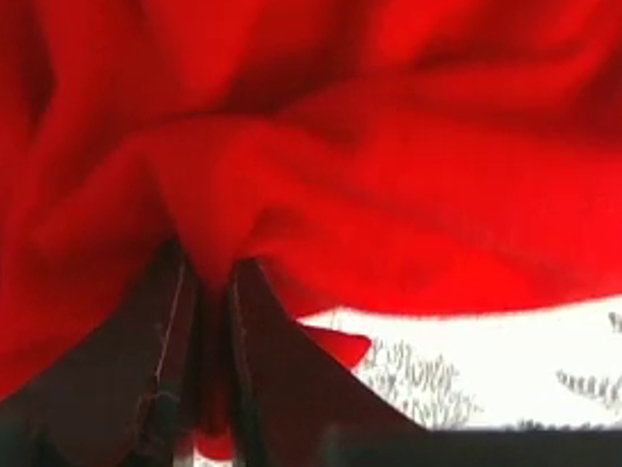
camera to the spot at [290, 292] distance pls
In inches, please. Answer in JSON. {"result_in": 6.4}
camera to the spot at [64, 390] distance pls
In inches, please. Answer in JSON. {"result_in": 3.3}
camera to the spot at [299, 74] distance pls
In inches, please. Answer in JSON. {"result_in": 5.5}
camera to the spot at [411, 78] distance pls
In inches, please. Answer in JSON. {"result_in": 5.6}
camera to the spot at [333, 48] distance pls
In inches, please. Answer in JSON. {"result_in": 5.5}
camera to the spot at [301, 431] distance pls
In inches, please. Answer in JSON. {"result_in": 3.0}
